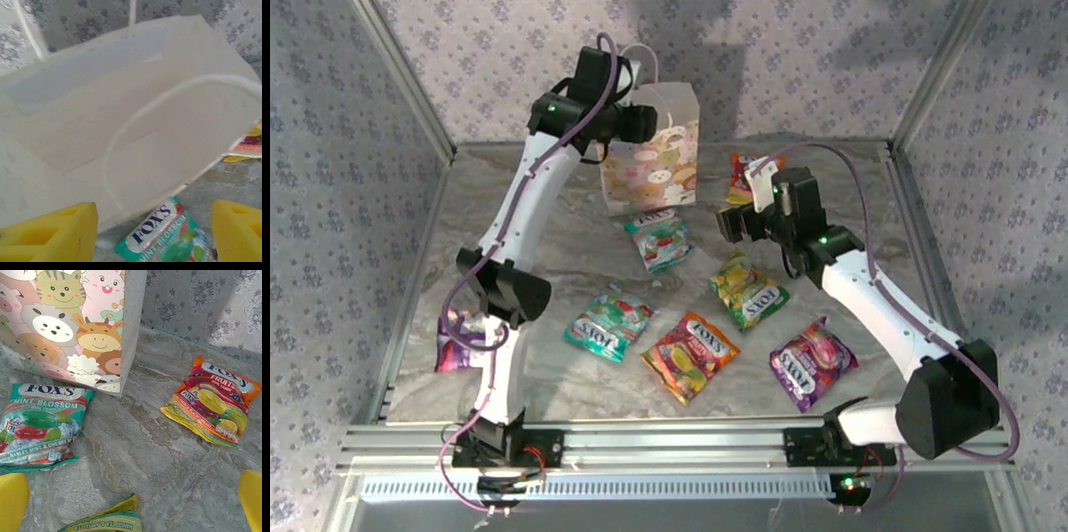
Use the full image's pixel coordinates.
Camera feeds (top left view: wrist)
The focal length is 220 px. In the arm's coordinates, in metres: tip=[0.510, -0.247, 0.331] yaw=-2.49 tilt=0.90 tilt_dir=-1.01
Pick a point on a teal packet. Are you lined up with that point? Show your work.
Teal packet: pixel (164, 235)
Going straight down, the gripper lands at: (135, 228)
Error right in the picture ≈ 0.046 m
Error up in the picture ≈ -0.010 m
Picture right, in the arm's axes = (cos(yaw), sin(yaw)) = (cos(-2.49), sin(-2.49)) = (-0.795, -0.606)
Picture up, in the arm's axes = (-sin(yaw), cos(yaw)) = (0.606, -0.795)
Move = error right × picture right + error up × picture up = 0.046 × (-0.795, -0.606) + (-0.010) × (0.606, -0.795) = (-0.043, -0.020) m
Target = tip + move = (0.510, -0.247) + (-0.043, -0.020) = (0.467, -0.267) m
Distance to move = √((-0.043)² + (-0.020)²) = 0.047 m
Lined up (within 0.02 m)? 0.047 ≥ 0.02, so no
